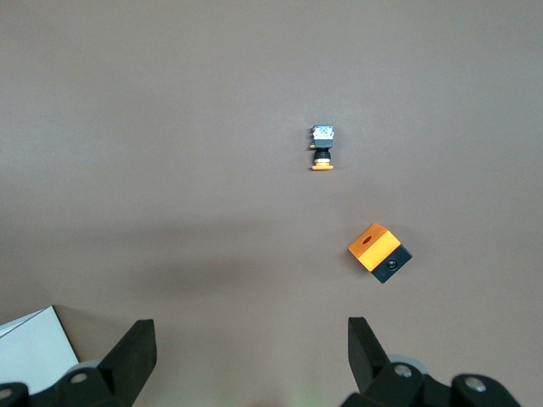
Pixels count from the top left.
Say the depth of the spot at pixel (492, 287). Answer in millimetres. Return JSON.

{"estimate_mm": 640}

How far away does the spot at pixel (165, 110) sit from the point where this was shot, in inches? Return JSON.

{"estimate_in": 23.4}

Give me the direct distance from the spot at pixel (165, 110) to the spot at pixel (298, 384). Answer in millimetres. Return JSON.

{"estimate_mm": 598}

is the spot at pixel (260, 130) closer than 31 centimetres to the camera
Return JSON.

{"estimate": false}

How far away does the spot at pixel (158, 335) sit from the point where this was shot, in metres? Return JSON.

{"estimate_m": 0.651}

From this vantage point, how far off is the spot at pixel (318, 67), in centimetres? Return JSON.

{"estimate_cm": 58.4}

